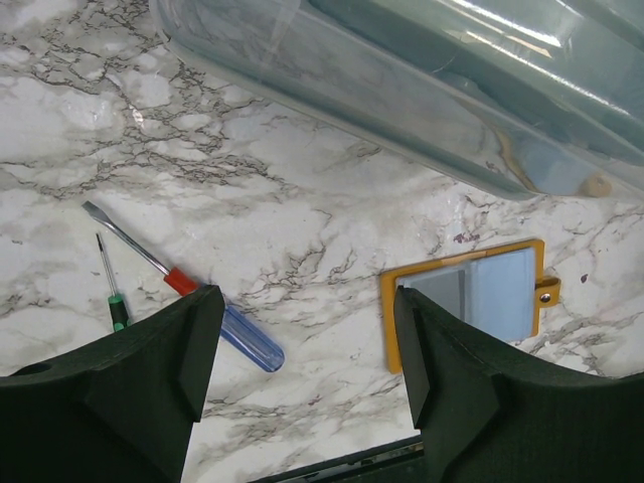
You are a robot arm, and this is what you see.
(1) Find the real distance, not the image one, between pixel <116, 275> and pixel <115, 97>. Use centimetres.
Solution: 12.8 cm
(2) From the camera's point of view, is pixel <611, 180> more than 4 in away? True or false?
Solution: True
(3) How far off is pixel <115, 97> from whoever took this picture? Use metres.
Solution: 0.263 m
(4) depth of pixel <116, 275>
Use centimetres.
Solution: 29.8 cm
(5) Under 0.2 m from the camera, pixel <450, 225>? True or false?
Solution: False
